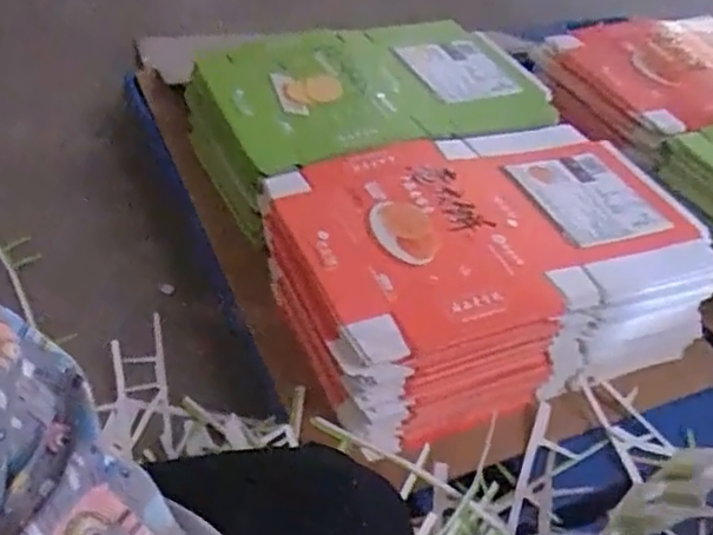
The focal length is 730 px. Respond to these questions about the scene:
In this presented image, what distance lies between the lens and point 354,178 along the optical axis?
0.874 meters

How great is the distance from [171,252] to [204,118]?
0.802 feet

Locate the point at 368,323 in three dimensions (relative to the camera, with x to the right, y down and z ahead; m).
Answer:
(0.011, 0.053, 0.696)

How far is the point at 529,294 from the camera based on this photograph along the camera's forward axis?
2.475ft

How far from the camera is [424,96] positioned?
42.83 inches

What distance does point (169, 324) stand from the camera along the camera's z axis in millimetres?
1206

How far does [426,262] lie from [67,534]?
51.5 centimetres

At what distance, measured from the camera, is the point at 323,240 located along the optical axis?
786 millimetres

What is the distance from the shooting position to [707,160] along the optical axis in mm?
1059

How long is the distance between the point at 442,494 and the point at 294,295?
271 mm

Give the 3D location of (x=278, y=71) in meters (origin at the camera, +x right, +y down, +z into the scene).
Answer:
(-0.119, -0.301, 1.121)

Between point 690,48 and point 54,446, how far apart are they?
1.177 m

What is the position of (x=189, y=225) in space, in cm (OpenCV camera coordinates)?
(-27.7, -6.9, 120.6)

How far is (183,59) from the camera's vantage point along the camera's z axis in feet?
4.056

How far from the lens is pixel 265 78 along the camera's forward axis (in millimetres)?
1096

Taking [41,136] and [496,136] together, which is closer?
[496,136]

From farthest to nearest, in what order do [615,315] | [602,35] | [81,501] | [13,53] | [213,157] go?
[13,53]
[602,35]
[213,157]
[615,315]
[81,501]

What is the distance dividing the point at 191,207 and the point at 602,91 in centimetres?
72.5

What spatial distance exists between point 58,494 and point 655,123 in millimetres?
1050

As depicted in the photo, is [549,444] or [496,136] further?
[496,136]

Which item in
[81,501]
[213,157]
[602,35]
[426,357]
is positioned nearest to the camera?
[81,501]

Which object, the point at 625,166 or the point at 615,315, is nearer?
the point at 615,315

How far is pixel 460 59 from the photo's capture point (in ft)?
3.806
